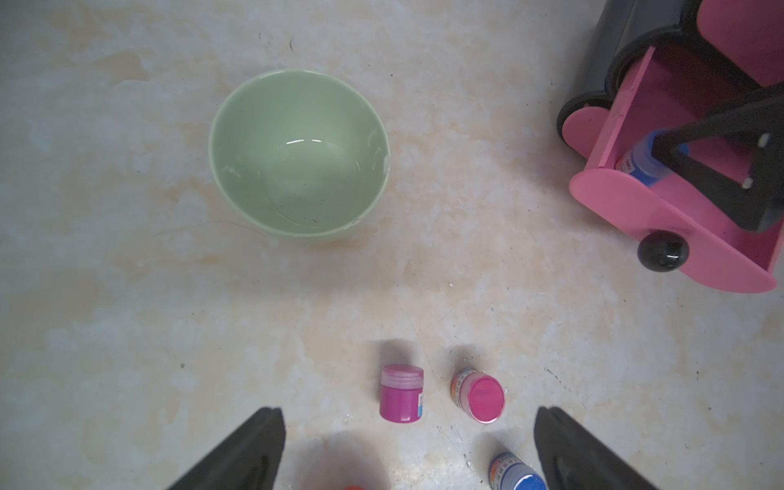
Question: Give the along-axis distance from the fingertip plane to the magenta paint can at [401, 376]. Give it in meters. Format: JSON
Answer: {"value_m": 0.080}

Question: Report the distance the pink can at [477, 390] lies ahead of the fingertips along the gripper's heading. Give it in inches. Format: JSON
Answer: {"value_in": 3.2}

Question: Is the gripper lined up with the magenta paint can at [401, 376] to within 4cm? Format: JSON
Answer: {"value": false}

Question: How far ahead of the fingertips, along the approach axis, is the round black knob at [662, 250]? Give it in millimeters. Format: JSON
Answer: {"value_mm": 117}

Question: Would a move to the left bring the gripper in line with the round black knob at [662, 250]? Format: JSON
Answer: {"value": false}

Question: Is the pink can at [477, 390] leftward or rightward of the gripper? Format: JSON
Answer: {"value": "right"}

